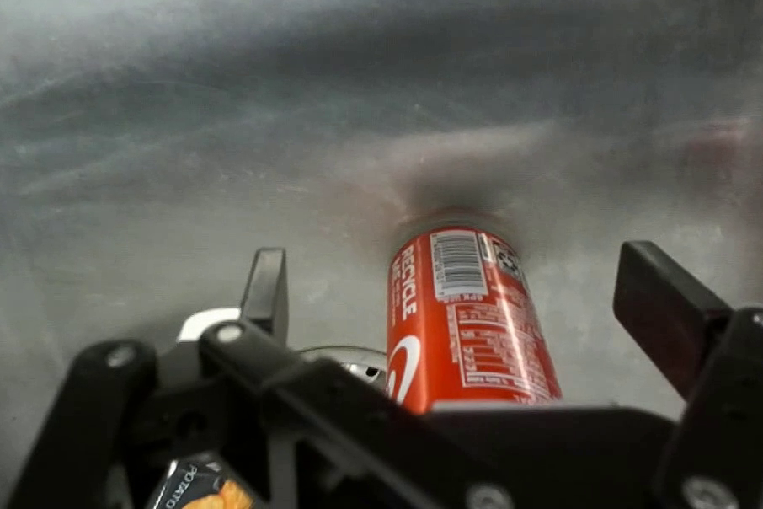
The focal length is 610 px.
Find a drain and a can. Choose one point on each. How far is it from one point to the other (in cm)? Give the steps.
Drain: at (373, 362), depth ≈ 30.1 cm
Can: at (466, 347), depth ≈ 19.2 cm
Gap across the image ≈ 4.1 cm
Depth gap = 30.1 - 19.2 = 10.9 cm
Straight-line distance = √(gap across the image² + depth gap²) = √(4.1² + 10.9²) = 11.6 cm
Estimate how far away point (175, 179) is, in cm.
24.7
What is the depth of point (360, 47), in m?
0.217
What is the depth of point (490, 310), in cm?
20.8
